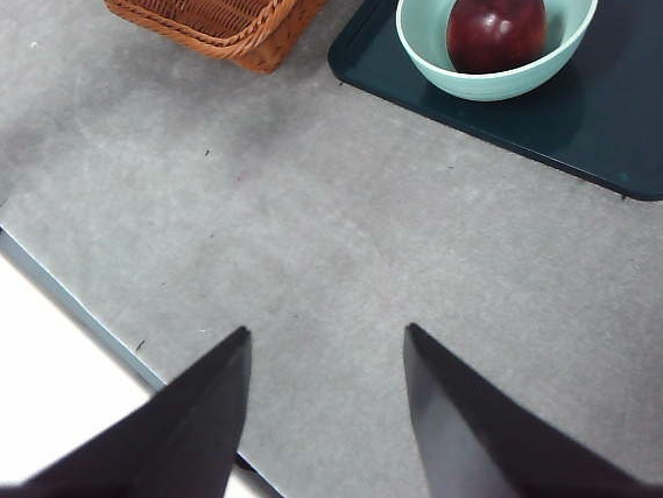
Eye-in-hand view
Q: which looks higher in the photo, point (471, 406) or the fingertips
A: The fingertips
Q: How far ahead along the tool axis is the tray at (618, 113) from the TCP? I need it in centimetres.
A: Approximately 22.6 centimetres
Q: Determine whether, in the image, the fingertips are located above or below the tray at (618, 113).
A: Below
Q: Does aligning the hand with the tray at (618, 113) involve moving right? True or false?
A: True
